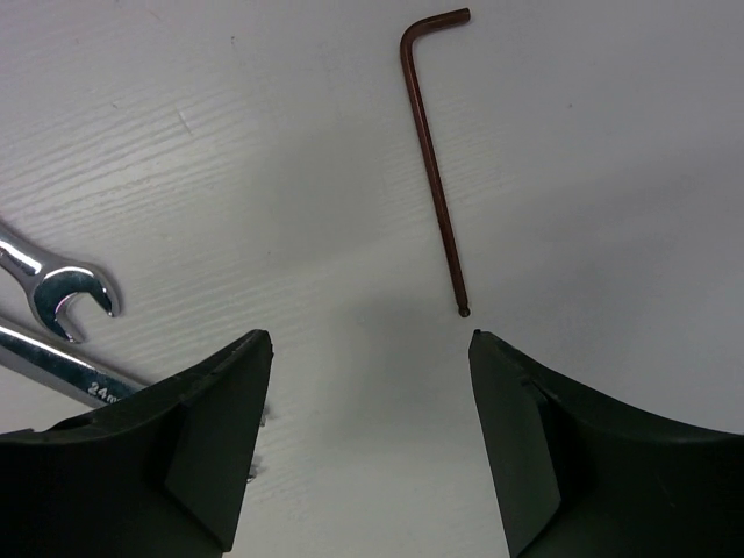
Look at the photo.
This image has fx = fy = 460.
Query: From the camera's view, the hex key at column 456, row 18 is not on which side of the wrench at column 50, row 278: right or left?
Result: Left
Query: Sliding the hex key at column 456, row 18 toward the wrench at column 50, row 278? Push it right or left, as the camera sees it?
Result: Left
